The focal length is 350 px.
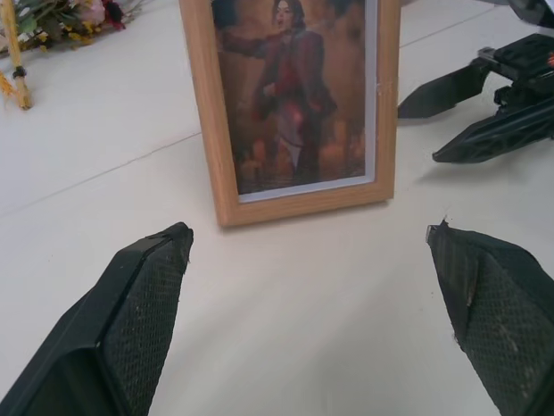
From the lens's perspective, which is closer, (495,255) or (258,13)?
(495,255)

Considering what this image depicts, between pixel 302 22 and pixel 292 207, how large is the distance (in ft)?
0.392

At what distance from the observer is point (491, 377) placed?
0.073 meters

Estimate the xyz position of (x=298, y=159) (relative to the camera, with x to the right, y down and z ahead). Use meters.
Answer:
(0.015, -0.034, 0.247)

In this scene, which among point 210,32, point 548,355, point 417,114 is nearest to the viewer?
point 548,355

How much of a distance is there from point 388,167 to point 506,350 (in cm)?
19.7

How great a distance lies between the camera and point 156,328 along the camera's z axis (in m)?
0.078

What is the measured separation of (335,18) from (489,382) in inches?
8.18

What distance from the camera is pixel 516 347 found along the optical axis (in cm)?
6.5

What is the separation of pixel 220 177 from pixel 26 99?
0.335 m

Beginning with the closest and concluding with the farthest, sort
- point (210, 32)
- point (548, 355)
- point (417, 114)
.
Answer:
point (548, 355) < point (210, 32) < point (417, 114)

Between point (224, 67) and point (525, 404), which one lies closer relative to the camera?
point (525, 404)

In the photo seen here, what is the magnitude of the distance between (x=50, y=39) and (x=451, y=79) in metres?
0.572

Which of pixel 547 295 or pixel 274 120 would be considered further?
pixel 274 120

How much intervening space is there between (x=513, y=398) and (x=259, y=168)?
19.9 cm

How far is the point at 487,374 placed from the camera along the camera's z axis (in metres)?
0.074

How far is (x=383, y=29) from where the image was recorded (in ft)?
0.712

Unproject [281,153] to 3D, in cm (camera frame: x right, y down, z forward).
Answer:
(0.3, -3.8, 24.4)

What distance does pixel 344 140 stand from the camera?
24.6cm

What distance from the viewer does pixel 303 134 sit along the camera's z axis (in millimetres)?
241

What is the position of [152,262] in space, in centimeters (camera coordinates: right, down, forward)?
(-2.7, 1.2, 7.7)

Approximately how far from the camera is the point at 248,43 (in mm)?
213

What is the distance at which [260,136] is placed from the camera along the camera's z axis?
9.36 inches
